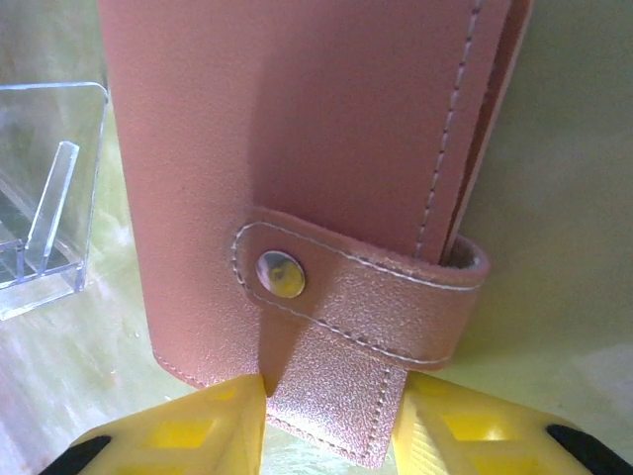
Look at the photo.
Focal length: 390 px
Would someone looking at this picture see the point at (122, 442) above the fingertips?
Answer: No.
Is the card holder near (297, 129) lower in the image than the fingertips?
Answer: No.
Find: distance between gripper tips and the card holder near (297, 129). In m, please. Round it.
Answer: Something like 0.06 m.
